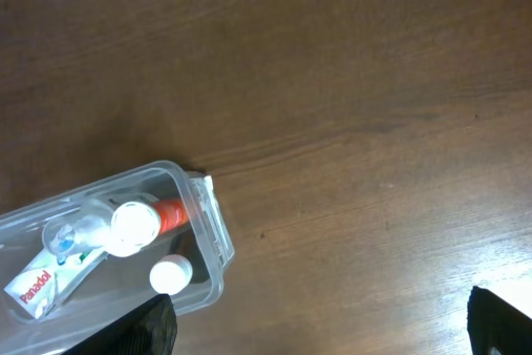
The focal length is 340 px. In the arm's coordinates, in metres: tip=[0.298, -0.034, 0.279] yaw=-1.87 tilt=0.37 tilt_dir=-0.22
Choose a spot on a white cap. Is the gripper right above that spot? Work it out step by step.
White cap: at (171, 271)
Going straight down, the gripper lands at: (316, 203)
Error right in the picture: about -0.119 m
Error up in the picture: about -0.047 m
Picture right, in the arm's axes = (cos(yaw), sin(yaw)) = (cos(-1.87), sin(-1.87)) = (-0.295, -0.956)
Picture up, in the arm's axes = (-sin(yaw), cos(yaw)) = (0.956, -0.295)
Move = error right * picture right + error up * picture up = -0.119 * (-0.295, -0.956) + (-0.047) * (0.956, -0.295) = (-0.010, 0.128) m
Goal = tip + move = (0.298, -0.034) + (-0.010, 0.128) = (0.288, 0.094) m
Distance to move = sqrt((-0.010)^2 + 0.128^2) = 0.128 m
Lined up (within 0.02 m)? 0.128 >= 0.02, so no
